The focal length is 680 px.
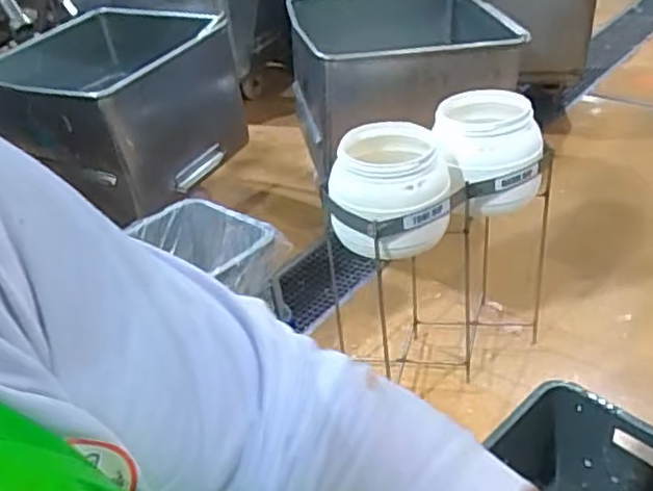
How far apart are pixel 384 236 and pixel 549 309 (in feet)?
2.720

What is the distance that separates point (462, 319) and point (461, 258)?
0.196 metres

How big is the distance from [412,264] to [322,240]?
1.342 feet

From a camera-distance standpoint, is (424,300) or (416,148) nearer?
(416,148)

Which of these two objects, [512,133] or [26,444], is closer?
[26,444]

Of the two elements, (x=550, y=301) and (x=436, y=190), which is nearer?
(x=436, y=190)

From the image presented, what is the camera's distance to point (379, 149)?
1598 millimetres

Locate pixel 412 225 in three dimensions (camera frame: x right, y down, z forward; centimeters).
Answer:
(18.1, -4.3, 144.7)

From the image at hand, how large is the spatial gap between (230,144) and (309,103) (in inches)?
16.45

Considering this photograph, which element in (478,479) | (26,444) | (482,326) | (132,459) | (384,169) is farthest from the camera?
(482,326)

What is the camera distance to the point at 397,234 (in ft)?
4.741

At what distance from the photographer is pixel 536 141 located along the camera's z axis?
5.055 ft

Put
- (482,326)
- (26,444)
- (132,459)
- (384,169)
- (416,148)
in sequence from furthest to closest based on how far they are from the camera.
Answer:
(482,326)
(416,148)
(384,169)
(132,459)
(26,444)

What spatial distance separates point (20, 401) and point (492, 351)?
1825 mm

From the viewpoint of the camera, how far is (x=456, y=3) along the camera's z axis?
258.7 cm

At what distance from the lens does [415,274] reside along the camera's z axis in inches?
85.46

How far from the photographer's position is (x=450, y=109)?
5.409ft

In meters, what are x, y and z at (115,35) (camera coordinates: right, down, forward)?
(-0.823, -0.819, 2.673)

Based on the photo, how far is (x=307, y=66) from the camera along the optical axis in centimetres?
220.1

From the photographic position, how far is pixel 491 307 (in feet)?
6.595

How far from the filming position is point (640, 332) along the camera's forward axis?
192.8cm

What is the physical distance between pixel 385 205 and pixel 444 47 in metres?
0.928

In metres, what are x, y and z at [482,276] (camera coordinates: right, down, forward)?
(0.473, 0.093, 2.065)
